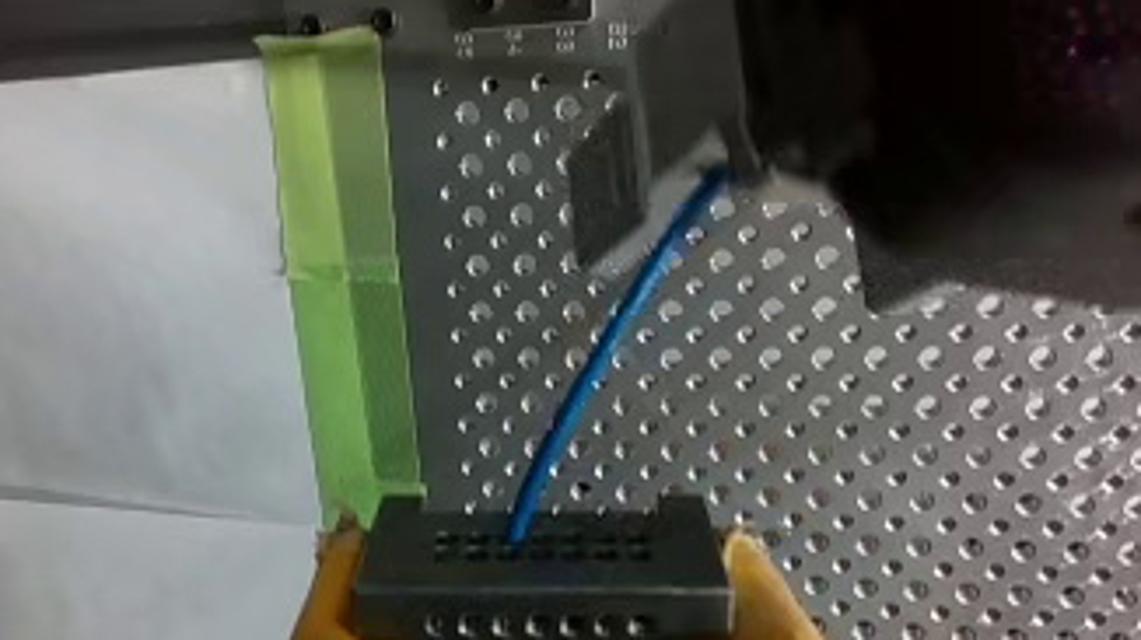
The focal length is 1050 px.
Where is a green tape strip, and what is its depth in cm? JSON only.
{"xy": [323, 71], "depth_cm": 42.5}
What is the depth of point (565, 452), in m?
0.457
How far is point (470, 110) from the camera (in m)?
0.418
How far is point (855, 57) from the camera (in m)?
0.114
